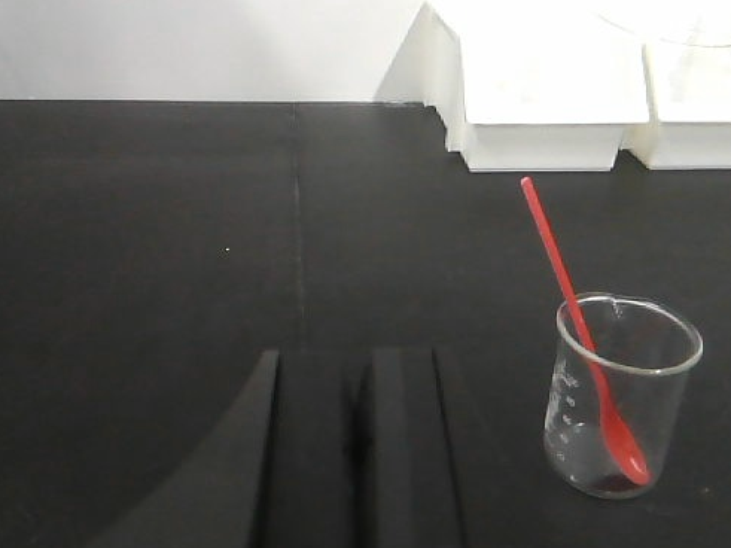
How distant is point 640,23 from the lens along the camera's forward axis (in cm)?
78.2

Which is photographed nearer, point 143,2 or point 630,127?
point 630,127

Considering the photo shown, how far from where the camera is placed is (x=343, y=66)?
0.786m

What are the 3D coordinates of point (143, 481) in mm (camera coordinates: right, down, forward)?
(-97, 90, 328)

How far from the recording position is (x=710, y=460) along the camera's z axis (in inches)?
13.88

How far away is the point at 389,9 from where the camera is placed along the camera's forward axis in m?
0.760

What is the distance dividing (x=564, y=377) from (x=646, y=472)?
5.6cm

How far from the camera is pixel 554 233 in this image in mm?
547

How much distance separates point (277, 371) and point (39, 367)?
0.324 meters

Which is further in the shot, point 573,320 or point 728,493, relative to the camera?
point 728,493

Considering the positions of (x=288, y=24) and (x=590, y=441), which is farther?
(x=288, y=24)

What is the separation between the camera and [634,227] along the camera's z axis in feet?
1.832

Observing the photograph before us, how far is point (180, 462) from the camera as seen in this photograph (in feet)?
1.108

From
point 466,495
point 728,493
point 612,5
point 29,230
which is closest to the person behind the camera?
point 466,495

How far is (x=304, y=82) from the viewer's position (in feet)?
2.594

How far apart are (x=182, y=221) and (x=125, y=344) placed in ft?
0.494

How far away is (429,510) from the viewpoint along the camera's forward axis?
0.268 feet

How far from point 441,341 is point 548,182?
26.0 cm

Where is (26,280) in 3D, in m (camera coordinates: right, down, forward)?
(-0.212, 0.004, 0.460)

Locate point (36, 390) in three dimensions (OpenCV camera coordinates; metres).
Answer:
(-0.165, 0.058, 0.375)

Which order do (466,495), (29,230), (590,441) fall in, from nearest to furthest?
(466,495) < (590,441) < (29,230)

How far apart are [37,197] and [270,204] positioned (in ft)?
0.587

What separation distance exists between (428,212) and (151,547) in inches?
19.98
